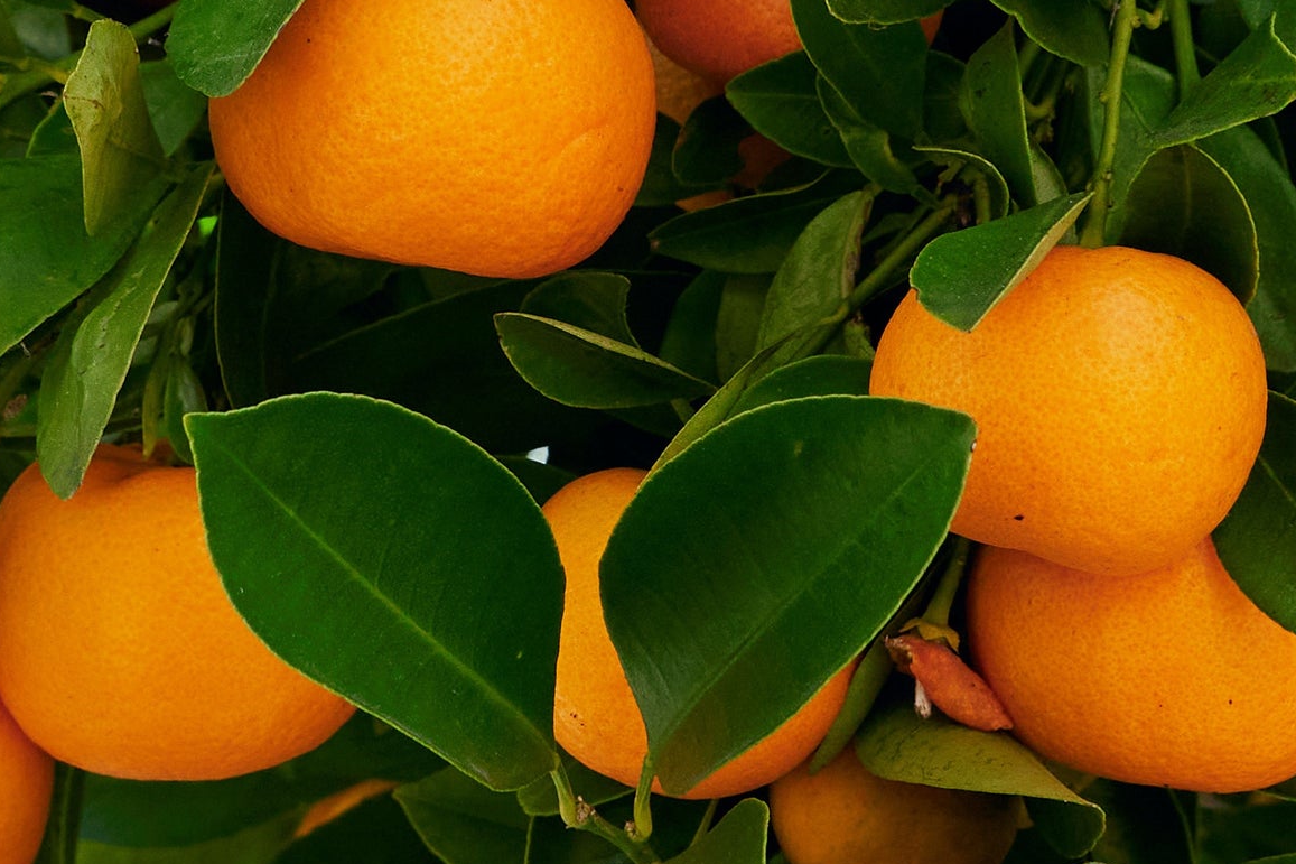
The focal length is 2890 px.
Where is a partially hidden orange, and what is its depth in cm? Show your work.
Pixel: (445, 104)
Edge pixels: (211, 137), (651, 76)
Span in pixels = sqrt((651 - 211)**2 + (137 - 76)**2) = 444 px
Actual span ~ 6.2 cm
Depth = focal length * actual span / span in pixels = 2890 * 6.2 / 444 = 40.4 cm
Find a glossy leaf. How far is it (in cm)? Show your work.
Pixel: (390, 572)
Edge pixels: (233, 415), (551, 762)
Span in pixels = sqrt((551 - 233)**2 + (762 - 415)**2) = 471 px
Actual span ~ 6.2 cm
Depth = focal length * actual span / span in pixels = 2890 * 6.2 / 471 = 38.0 cm
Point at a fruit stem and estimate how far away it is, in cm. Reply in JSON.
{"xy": [1116, 67], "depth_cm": 39.2}
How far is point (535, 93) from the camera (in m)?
0.400
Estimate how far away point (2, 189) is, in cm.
41.8
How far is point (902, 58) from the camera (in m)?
0.422
